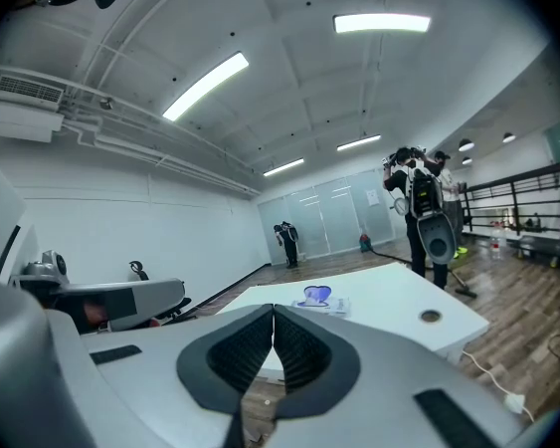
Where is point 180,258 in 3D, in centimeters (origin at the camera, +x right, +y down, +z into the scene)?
(-184.1, 61.8, 241.7)

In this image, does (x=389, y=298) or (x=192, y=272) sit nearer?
(x=389, y=298)

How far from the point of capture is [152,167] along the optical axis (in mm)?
2268

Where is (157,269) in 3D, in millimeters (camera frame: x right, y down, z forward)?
(-1983, 711, 1949)

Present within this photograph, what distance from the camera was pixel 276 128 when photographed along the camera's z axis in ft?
11.867

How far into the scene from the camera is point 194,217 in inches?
118.88

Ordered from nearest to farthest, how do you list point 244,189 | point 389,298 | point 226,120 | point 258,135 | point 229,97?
point 389,298
point 229,97
point 226,120
point 258,135
point 244,189

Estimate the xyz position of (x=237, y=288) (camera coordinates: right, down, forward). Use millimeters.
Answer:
(-1020, 1533, 3321)

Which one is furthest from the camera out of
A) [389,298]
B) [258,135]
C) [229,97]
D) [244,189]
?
[244,189]

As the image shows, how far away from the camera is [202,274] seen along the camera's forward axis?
2751mm

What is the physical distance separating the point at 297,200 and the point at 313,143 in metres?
1.888

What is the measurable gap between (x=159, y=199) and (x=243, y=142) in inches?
103.15

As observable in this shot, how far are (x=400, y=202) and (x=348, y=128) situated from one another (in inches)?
145.42

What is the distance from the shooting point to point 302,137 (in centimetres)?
392.4

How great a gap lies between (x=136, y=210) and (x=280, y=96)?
3.383m

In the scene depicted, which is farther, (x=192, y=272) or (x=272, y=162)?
(x=272, y=162)

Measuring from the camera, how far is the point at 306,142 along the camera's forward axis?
4.300m

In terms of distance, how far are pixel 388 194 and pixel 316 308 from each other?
16.617 feet

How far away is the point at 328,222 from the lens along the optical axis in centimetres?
468.7

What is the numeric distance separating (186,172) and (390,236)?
18.486 feet

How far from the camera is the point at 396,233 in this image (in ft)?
13.158

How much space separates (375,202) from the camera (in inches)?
167.42

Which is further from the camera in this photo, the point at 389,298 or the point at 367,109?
the point at 367,109
